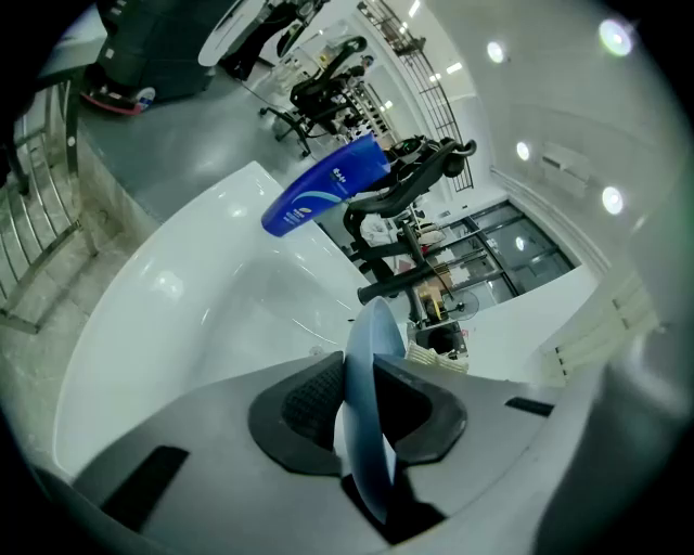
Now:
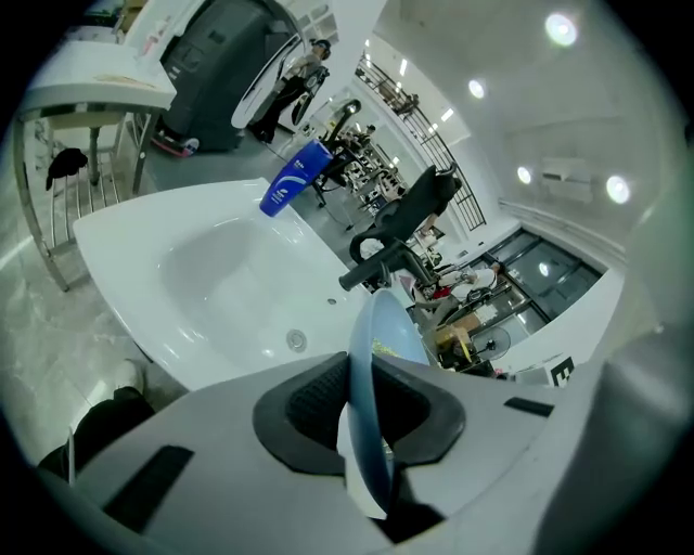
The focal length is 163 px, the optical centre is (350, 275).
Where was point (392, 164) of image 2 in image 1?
[383, 107]
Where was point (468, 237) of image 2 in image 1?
[453, 198]
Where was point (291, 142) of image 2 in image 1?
[269, 76]
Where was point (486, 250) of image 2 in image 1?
[468, 215]
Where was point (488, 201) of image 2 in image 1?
[480, 166]
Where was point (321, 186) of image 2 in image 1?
[306, 132]
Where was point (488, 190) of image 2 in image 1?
[482, 155]
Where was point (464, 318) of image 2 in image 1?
[438, 277]
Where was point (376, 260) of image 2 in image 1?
[402, 281]
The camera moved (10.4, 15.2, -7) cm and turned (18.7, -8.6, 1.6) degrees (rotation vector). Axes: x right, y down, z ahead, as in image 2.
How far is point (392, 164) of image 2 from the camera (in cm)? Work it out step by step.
Match in image 1: (383, 107)
Lens distortion: too large to triangulate
Estimated depth: about 415.6 cm
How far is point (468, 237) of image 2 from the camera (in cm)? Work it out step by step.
Match in image 1: (453, 198)
Lens distortion: too large to triangulate
Estimated depth: about 481.9 cm
